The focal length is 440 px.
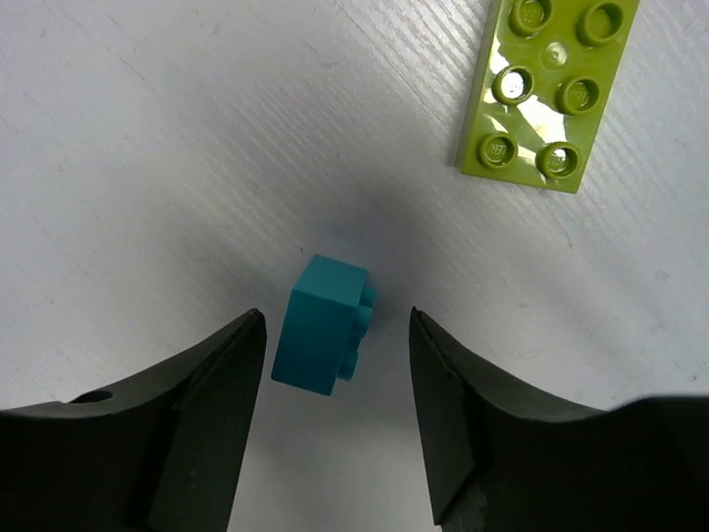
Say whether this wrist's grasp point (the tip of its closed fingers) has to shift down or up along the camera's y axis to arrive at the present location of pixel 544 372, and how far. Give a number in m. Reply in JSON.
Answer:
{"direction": "down", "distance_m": 0.019}

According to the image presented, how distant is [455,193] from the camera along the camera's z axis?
137mm

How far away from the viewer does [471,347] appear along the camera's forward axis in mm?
154

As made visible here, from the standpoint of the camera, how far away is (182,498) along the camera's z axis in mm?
81

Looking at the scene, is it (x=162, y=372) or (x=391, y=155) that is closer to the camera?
(x=162, y=372)

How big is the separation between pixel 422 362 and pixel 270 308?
6.2 centimetres

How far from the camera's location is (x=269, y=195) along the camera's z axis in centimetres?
14.4

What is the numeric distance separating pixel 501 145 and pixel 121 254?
13.4cm

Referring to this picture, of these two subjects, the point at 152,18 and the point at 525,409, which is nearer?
the point at 525,409

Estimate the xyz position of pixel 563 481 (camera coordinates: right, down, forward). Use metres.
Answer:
(0.023, 0.023, 0.048)

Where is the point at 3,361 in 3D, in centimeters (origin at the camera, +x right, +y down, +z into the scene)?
(-14.8, 3.8, 18.1)

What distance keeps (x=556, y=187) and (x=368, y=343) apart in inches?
3.18

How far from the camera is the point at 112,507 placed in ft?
0.205

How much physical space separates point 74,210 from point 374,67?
11.6 cm

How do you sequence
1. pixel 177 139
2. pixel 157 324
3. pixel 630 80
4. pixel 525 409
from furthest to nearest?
pixel 157 324 → pixel 177 139 → pixel 630 80 → pixel 525 409

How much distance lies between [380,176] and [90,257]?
0.111 m

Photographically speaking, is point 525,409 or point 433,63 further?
point 433,63

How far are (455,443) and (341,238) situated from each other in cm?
8.0

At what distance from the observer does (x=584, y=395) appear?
0.508ft

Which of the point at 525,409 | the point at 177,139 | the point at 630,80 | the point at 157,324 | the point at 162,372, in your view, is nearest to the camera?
the point at 525,409

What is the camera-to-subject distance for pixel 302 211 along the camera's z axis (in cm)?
14.4

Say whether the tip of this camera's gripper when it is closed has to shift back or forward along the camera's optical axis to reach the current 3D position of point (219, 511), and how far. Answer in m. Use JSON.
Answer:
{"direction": "back", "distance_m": 0.046}

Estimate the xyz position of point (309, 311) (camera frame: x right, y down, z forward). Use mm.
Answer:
(-13, 11, 121)

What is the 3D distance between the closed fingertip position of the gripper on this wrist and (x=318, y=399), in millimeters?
39

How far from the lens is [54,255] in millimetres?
161

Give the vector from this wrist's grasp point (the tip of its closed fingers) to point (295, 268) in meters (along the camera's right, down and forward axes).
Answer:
(-0.014, -0.018, 0.002)

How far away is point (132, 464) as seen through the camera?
0.063 metres
